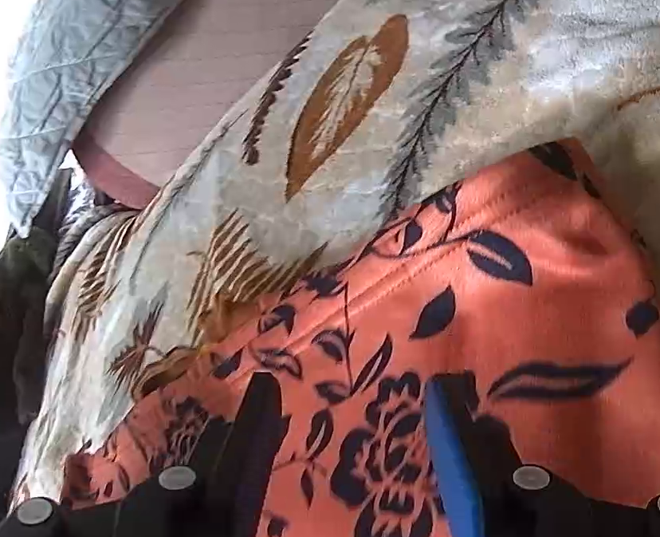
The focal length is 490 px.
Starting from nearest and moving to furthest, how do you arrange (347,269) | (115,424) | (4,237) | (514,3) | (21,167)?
1. (347,269)
2. (514,3)
3. (115,424)
4. (21,167)
5. (4,237)

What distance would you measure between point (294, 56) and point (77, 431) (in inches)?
19.63

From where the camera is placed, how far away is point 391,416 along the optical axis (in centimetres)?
18.1

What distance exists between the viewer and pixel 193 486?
7.6 cm

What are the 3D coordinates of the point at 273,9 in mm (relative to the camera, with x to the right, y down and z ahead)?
(-70, -310, 530)

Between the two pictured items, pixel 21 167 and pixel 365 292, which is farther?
pixel 21 167

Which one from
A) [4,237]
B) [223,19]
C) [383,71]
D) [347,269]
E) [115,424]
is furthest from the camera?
[4,237]

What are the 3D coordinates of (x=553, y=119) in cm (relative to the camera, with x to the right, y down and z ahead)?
(10.7, -7.1, 21.0)

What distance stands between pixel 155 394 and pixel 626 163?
320 mm

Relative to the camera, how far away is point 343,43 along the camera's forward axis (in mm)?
427

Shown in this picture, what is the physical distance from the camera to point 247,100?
21.71 inches

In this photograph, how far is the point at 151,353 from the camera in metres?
0.439

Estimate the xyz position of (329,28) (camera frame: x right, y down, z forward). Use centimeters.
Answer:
(-0.2, -25.0, 46.9)

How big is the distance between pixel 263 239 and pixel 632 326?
284mm

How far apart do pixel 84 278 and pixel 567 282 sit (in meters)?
0.699

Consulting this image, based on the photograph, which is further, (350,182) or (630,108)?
(350,182)

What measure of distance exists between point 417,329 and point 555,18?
196mm

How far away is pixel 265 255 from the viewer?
1.178ft

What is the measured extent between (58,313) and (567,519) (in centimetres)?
83.6

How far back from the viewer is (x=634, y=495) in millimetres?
104

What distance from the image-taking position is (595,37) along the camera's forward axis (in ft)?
0.671

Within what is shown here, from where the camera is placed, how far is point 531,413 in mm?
139

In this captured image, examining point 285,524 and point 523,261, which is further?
point 285,524
